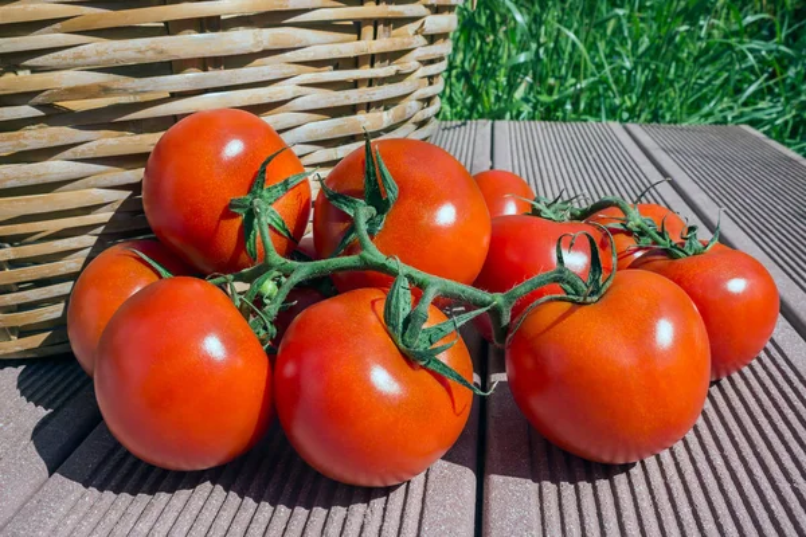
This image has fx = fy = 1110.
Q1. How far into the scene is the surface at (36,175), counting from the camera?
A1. I'd estimate 427 millimetres.

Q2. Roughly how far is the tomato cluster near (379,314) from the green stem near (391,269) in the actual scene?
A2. Roughly 16 millimetres in a straight line.

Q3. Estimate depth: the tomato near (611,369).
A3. Somewhere near 383 millimetres.

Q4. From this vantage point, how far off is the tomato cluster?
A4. That's 384 millimetres.

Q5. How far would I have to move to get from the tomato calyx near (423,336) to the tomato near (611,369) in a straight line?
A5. Roughly 67 millimetres.

